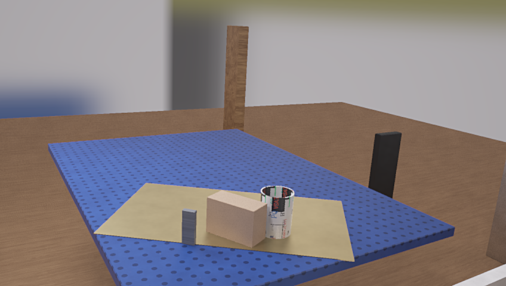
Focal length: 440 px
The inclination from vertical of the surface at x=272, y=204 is 0 degrees.
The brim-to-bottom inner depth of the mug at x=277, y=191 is 9.9 centimeters.
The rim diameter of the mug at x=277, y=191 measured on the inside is 7.4 centimeters.
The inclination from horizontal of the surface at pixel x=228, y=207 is 89 degrees.
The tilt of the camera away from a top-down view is 75 degrees.
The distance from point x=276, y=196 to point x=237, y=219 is 13.8 centimeters.
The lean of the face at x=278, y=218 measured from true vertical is 1 degree.
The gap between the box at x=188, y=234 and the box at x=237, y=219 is 6.0 centimeters.
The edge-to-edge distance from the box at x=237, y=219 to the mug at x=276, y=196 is 0.7 centimeters.
